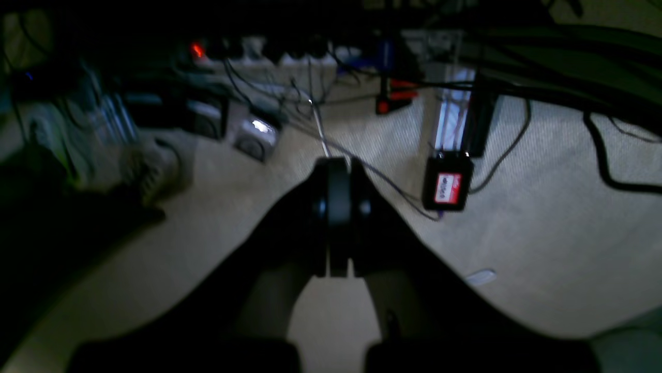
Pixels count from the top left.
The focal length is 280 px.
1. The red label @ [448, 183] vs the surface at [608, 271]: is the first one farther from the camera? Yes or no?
No
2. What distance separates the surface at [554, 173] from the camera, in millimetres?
697
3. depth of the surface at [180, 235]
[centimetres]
93.0
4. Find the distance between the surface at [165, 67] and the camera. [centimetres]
58.9
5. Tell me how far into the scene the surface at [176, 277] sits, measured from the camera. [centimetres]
101.8
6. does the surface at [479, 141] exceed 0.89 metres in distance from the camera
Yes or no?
No
